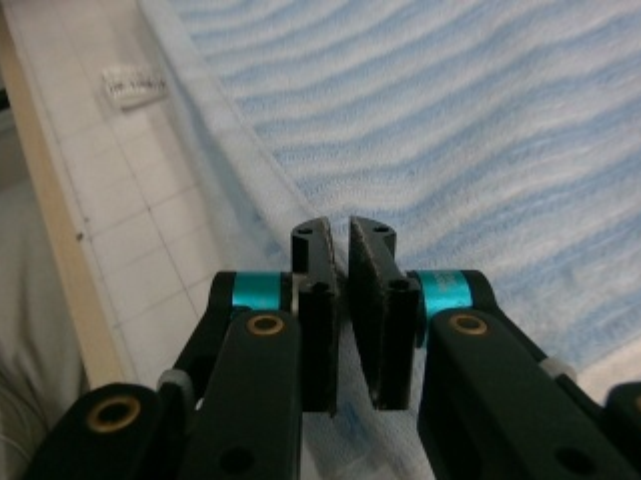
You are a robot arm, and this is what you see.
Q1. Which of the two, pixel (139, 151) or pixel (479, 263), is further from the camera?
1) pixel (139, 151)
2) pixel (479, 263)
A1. 1

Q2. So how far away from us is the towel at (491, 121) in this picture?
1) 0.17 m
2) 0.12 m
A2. 1

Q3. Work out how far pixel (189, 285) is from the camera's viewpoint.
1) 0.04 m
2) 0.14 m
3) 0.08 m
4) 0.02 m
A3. 2

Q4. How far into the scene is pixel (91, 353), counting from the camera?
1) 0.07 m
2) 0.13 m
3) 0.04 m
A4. 2

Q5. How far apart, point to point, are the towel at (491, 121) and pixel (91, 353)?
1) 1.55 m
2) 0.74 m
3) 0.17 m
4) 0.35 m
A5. 3

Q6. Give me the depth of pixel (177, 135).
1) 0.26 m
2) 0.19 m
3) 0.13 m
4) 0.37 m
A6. 2

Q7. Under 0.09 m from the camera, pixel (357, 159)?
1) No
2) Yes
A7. 1

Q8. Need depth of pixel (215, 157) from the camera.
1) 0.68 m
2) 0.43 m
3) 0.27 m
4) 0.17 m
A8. 4

